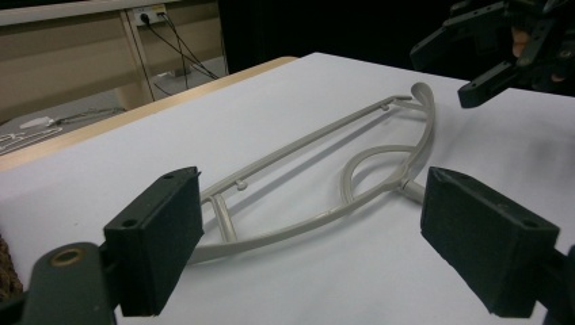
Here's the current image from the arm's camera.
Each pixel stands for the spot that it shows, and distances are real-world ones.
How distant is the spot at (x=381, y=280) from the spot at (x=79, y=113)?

around 92.4in

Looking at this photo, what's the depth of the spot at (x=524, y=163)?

around 12.1in

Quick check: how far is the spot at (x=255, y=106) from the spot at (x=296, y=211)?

around 9.2in

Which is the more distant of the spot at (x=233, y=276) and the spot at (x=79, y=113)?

the spot at (x=79, y=113)

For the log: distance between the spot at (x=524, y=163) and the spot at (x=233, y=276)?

around 12.4in

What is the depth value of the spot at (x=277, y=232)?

around 9.1in

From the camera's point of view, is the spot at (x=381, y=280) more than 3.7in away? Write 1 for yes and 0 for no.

1

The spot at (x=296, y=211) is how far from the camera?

around 10.5in

